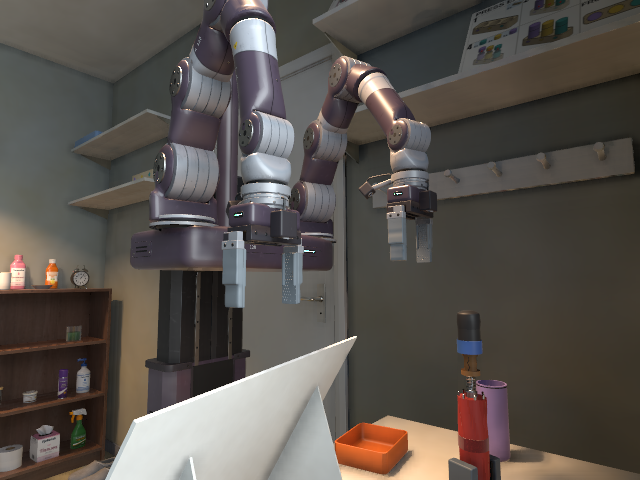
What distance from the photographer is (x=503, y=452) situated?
787mm

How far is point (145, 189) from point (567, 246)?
2034 millimetres

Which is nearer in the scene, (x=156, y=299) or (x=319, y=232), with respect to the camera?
(x=319, y=232)

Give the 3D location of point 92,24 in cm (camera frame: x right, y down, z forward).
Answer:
(-129.5, -122.7, 231.4)

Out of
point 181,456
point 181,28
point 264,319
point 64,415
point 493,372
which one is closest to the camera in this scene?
point 181,456

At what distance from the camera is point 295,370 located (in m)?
0.46

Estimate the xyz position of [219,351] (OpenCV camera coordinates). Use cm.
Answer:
(-25.1, 27.9, 101.6)

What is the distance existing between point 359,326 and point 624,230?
846mm

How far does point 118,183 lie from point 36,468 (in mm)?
1757

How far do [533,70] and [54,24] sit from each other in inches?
100.54

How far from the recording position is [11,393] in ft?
7.83

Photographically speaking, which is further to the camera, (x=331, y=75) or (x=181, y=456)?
(x=331, y=75)

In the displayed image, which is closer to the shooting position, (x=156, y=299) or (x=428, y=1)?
(x=428, y=1)

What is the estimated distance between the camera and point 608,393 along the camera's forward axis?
3.304 feet

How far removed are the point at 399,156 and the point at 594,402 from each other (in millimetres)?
833

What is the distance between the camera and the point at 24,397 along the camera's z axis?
2.31 m

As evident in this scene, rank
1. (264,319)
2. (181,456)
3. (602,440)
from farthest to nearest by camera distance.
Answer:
(264,319) → (602,440) → (181,456)

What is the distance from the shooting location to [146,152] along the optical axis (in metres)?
2.60

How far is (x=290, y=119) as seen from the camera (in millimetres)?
1780

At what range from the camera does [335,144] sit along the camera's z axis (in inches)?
39.50

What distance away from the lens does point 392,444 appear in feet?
2.80

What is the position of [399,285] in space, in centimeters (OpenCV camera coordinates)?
(27.3, 15.6, 139.4)

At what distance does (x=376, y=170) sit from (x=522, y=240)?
0.56 metres
